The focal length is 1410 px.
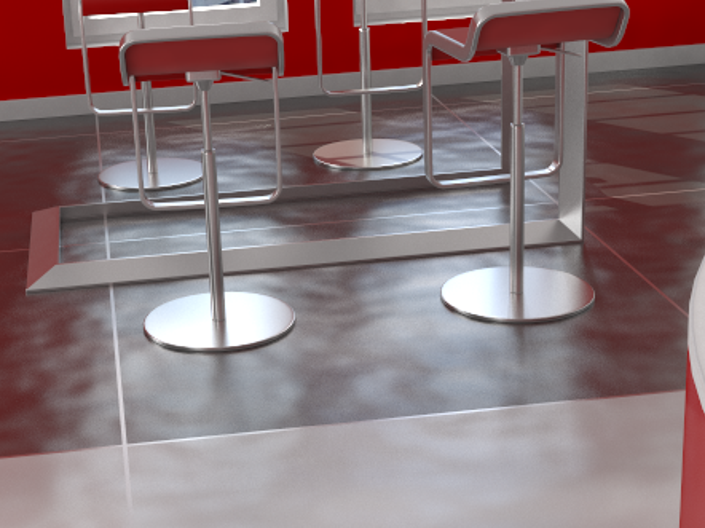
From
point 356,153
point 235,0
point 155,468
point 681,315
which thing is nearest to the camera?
point 155,468

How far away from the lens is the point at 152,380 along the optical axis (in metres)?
3.51

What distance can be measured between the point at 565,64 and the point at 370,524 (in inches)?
76.1

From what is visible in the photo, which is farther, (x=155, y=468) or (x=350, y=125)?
(x=350, y=125)

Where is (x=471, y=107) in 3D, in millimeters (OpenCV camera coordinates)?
(504, -671, 6134)

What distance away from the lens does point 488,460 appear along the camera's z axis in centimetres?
308

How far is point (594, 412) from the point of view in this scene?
3292 millimetres

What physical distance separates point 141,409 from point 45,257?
44.3 inches

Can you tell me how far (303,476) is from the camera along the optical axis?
119 inches

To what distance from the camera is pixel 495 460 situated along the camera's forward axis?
3.08 metres

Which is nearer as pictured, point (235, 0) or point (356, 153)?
point (356, 153)

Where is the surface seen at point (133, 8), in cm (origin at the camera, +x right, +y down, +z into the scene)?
(-77, -90, 490)

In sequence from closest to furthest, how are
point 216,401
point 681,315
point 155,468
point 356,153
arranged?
point 155,468 < point 216,401 < point 681,315 < point 356,153

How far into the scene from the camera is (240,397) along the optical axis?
11.2 feet

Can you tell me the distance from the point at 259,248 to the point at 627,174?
1496mm

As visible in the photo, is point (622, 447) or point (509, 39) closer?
point (622, 447)

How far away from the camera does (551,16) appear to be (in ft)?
11.6

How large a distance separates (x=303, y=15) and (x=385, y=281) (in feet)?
8.32

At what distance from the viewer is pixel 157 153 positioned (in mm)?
5593

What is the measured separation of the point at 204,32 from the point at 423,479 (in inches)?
46.3

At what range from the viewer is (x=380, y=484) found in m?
2.99

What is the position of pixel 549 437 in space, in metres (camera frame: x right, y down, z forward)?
(0.43, 0.38, 3.18)

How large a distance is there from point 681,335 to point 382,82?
3.07 meters
